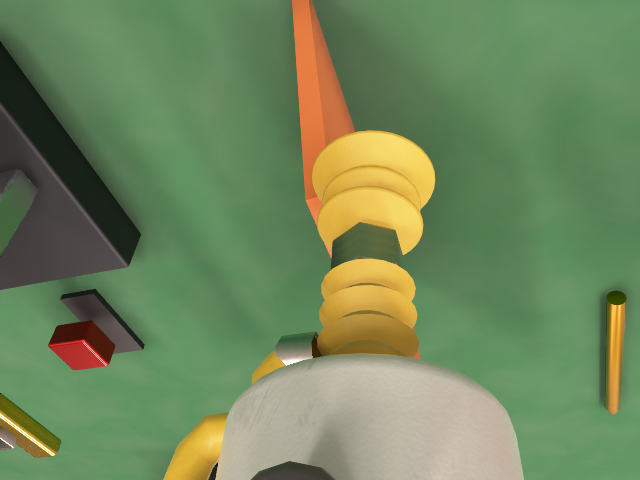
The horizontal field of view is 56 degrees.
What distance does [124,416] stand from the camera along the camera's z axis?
0.482 metres

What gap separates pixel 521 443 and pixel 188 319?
0.907ft

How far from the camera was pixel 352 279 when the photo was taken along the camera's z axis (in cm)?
9.9

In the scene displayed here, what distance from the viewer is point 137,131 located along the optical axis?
0.918 ft

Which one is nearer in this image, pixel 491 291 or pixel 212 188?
pixel 212 188

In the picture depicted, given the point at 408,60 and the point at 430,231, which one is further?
the point at 430,231

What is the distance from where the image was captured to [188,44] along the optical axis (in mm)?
247

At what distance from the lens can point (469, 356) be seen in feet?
1.282

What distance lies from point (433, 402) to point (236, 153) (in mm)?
231

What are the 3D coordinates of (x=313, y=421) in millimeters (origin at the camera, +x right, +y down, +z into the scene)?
(-1, 20, 67)

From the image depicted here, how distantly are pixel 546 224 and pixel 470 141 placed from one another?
0.067 meters

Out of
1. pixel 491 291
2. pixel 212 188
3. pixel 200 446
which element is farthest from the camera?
pixel 491 291

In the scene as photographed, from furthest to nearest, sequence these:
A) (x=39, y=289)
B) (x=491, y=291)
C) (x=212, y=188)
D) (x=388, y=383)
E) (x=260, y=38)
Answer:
(x=39, y=289)
(x=491, y=291)
(x=212, y=188)
(x=260, y=38)
(x=388, y=383)

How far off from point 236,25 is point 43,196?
4.76 inches

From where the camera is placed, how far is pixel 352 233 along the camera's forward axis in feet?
0.348

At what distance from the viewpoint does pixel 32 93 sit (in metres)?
0.263

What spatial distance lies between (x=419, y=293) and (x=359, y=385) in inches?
11.25

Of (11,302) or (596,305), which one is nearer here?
(596,305)

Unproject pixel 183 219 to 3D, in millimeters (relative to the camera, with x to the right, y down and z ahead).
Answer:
(-72, -11, 319)

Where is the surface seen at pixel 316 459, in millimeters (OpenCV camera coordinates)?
(0, 23, 63)

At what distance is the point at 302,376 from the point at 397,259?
3.7 cm

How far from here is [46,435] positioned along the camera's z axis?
256mm

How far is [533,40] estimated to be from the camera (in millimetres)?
235
